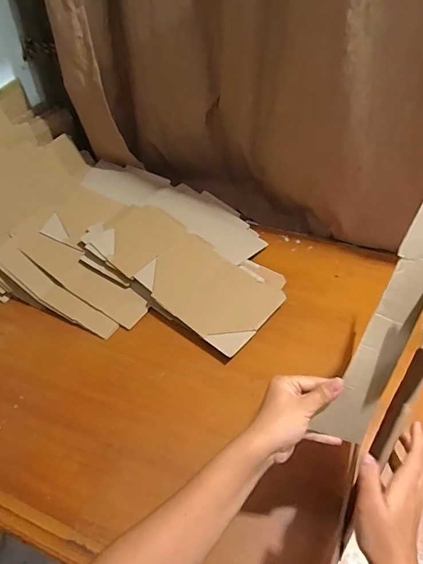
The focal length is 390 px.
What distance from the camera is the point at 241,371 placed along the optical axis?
0.704 metres

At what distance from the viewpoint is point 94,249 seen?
846mm

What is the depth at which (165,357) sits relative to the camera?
72.3 centimetres

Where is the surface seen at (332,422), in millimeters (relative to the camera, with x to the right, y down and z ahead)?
(132, 153, 428)

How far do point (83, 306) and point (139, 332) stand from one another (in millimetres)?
138

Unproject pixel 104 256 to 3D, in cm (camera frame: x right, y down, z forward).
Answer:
(-22.9, -5.4, 83.9)

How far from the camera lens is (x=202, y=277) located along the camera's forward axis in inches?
32.38

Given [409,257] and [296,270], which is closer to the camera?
[409,257]

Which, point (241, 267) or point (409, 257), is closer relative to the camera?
point (409, 257)

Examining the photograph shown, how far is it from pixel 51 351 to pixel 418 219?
0.648 meters

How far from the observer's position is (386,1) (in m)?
0.563

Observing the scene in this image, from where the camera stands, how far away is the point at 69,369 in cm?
71.5

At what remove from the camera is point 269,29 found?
0.689 meters

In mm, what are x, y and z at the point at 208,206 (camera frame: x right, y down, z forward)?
(-6, -189, 984)

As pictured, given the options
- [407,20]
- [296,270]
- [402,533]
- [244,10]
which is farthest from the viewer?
[296,270]

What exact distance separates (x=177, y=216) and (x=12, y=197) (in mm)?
359

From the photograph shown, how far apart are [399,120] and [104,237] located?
62.2cm

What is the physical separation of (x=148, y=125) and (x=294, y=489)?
865 mm

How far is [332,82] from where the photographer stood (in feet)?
2.202

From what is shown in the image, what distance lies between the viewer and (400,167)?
748 millimetres

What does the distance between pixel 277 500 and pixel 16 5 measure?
1.066m

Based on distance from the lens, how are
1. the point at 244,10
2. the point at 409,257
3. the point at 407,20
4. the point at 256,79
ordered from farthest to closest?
the point at 256,79 → the point at 244,10 → the point at 407,20 → the point at 409,257

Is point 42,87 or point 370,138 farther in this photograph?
point 42,87
